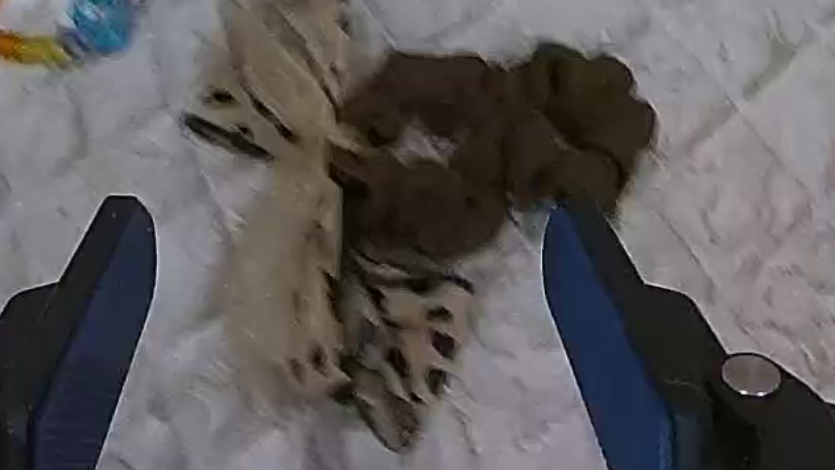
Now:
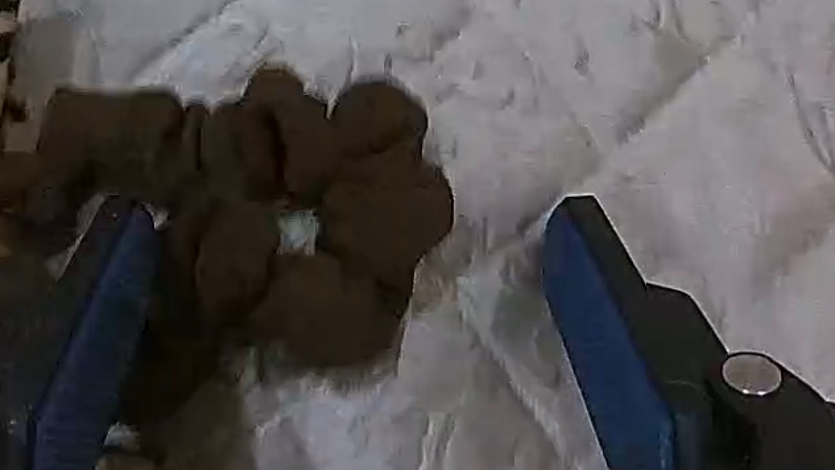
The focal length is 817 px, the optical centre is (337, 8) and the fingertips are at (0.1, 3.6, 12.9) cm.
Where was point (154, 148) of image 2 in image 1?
[473, 89]
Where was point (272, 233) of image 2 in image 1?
[552, 140]
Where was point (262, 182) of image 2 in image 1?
[548, 109]
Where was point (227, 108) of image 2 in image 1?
[518, 68]
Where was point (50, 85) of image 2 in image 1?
[373, 50]
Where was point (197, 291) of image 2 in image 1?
[508, 171]
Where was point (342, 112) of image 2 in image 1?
[593, 66]
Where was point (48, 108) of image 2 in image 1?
[379, 65]
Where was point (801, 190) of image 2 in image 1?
out of view
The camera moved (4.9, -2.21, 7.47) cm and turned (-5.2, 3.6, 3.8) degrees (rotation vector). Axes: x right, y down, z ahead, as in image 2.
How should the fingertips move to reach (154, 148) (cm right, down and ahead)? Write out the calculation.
Match in image 1: (473, 89)
Lens distortion: small
Without the rotation = (473, 89) rotated by (5.2, -3.6, -3.8) degrees = (423, 7)
Parallax in x = 423 - 154 = 269 px
Pixels from centre = 423 - 337 = 86 px
Depth = (focal length * move right - pixels from centre * move ahead) / parallax = (817 * 4.9 - 86 * 7.47) / 269 = (4003.3 - 642.42) / 269 = 3360.88 / 269 = 12.5 cm
Right of the camera = (x - centre x) * depth / focal length = (154 - 337) * 12.5 / 817 = -2.8 cm
Down from the camera = (y - centre y) * depth / focal length = (148 - 8) * 12.5 / 817 = 2.1 cm
Offset = (right, down, depth) - fingertips = (-2.8, 2.1, 12.5) - (0.1, 3.6, 12.9) = (-2.9, -1.5, -0.4) cm
Between the fingers? maybe
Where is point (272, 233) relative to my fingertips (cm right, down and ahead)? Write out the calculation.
Match in image 1: (552, 140)
Lens distortion: small
Without the rotation = (552, 140) rotated by (5.2, -3.6, -3.8) degrees = (502, 51)
Parallax in x = 502 - 272 = 230 px
Pixels from centre = 502 - 337 = 165 px
Depth = (focal length * move right - pixels from centre * move ahead) / parallax = (817 * 4.9 - 165 * 7.47) / 230 = (4003.3 - 1232.55) / 230 = 2770.75 / 230 = 12.0 cm
Right of the camera = (x - centre x) * depth / focal length = (272 - 337) * 12.0 / 817 = -1.0 cm
Down from the camera = (y - centre y) * depth / focal length = (233 - 8) * 12.0 / 817 = 3.3 cm
Offset = (right, down, depth) - fingertips = (-1.0, 3.3, 12.0) - (0.1, 3.6, 12.9) = (-1.1, -0.3, -0.9) cm
Between the fingers? yes
